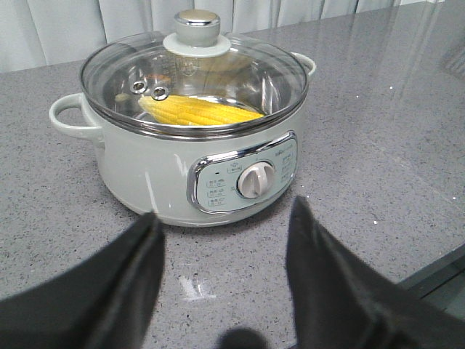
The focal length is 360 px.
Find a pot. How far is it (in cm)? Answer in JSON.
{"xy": [190, 145], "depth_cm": 30.0}
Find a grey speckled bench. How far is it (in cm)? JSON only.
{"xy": [392, 109], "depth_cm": 60.1}
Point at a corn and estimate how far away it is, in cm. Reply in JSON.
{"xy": [200, 110], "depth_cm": 41.0}
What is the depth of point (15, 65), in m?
0.658
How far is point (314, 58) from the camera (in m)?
0.752
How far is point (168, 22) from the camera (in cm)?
75.1
